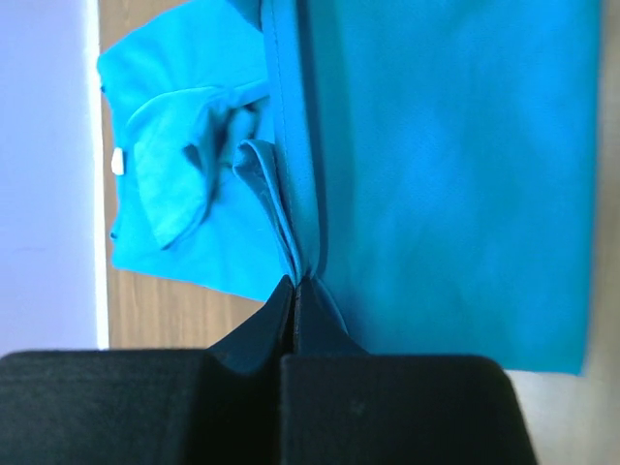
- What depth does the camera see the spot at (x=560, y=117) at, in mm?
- 159 mm
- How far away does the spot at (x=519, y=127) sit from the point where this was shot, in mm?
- 165 mm
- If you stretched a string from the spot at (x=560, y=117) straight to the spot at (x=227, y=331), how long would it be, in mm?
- 273 mm
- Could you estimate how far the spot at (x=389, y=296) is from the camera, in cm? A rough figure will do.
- 19 cm
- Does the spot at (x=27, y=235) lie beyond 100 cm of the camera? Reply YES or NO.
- NO
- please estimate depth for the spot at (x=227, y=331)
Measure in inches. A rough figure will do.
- 13 in
